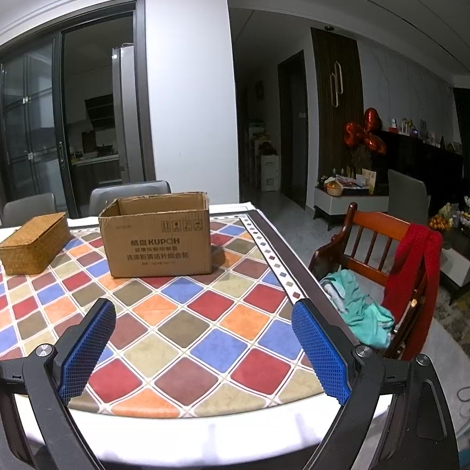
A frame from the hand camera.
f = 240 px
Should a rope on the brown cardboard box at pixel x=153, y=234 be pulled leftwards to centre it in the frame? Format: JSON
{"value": "no"}
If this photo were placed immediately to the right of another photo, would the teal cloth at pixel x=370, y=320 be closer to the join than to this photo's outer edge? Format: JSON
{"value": "no"}
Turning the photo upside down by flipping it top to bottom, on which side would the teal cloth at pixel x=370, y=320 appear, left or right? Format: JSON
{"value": "right"}
